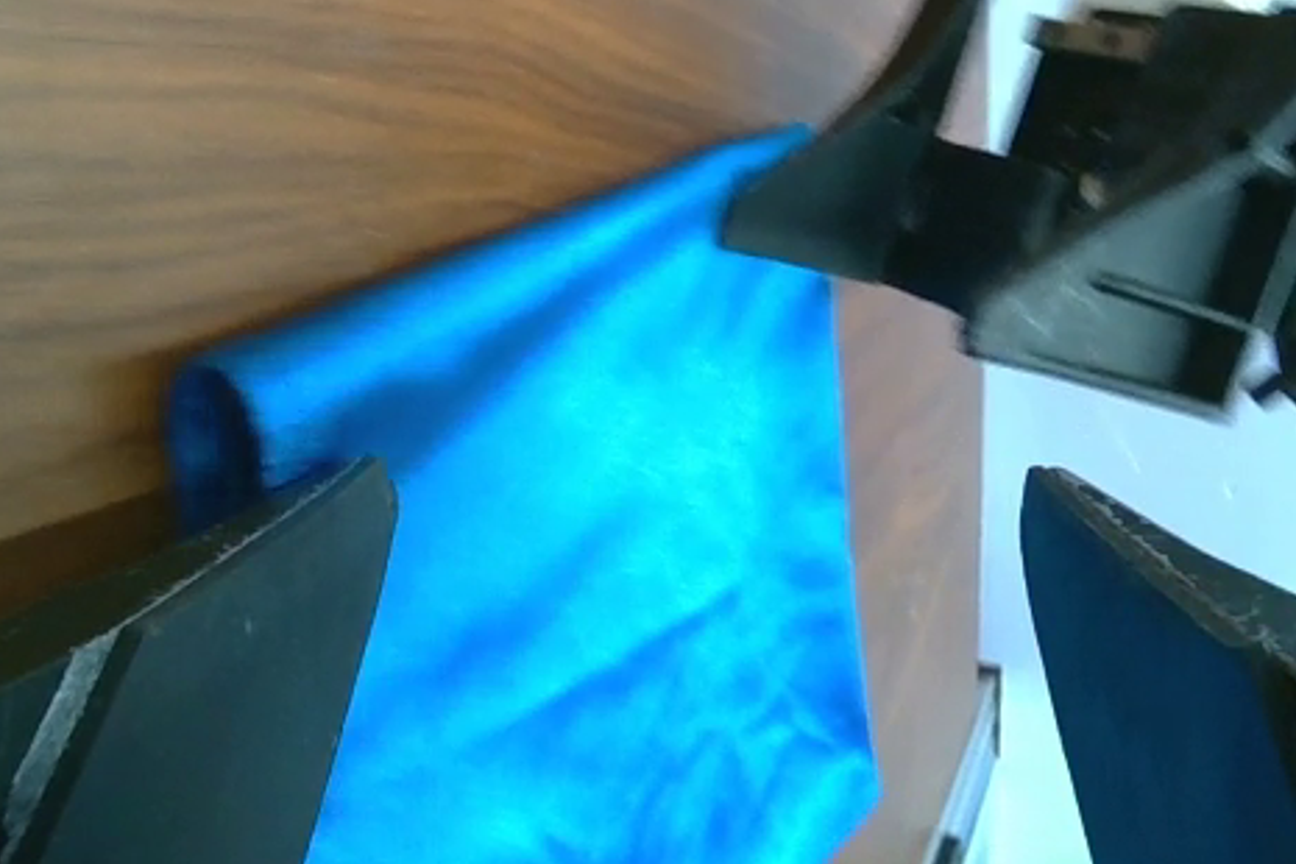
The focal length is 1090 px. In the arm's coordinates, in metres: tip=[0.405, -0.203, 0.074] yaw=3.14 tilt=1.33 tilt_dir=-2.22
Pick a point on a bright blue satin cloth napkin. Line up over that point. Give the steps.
Bright blue satin cloth napkin: pixel (606, 762)
Spot straight below the gripper: (361, 471)
Gap right in the image ≈ 0.084 m
Gap up in the image ≈ -0.073 m
Image right, in the arm's axes = (cos(yaw), sin(yaw)) = (cos(3.14), sin(3.14)) = (-1.000, 0.002)
Image up, in the arm's axes = (-sin(yaw), cos(yaw)) = (-0.002, -1.000)
Move = gap right * image right + gap up * image up = 0.084 * (-1.000, 0.002) + (-0.073) * (-0.002, -1.000) = (-0.084, 0.073) m
New position = tip + move = (0.405, -0.203) + (-0.084, 0.073) = (0.321, -0.130) m
Length of the move = sqrt((-0.084)^2 + 0.073^2) = 0.111 m
Already lined up (within 0.02 m)? 0.111 >= 0.02, so no
